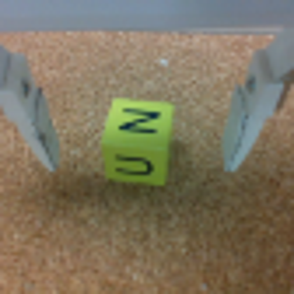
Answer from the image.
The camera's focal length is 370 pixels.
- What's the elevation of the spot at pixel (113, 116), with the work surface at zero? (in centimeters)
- about 3 cm
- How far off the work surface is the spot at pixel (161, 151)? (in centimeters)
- about 3 cm
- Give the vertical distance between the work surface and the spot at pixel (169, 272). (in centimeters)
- about 0 cm
